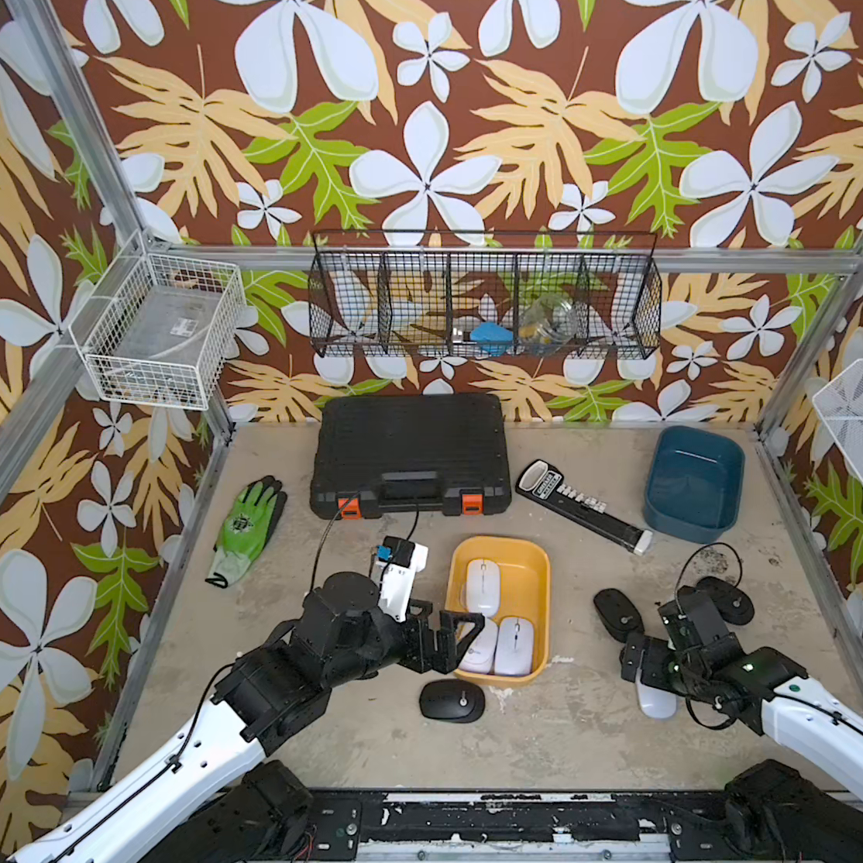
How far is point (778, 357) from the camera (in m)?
1.133
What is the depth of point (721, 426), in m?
1.265
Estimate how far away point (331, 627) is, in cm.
52.6
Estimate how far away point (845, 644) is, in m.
0.943
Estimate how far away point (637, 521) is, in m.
1.069
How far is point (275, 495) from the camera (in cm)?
109.3
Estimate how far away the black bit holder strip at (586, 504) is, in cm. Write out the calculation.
Opposite edges: (522, 472), (651, 537)
Real span ~ 27.2 cm
Apparent span = sqrt((651 - 522)**2 + (537 - 472)**2) = 144 px
Focal length ~ 570 px
Depth = focal length * real span / apparent span = 570 * 27.2 / 144 = 107.7 cm
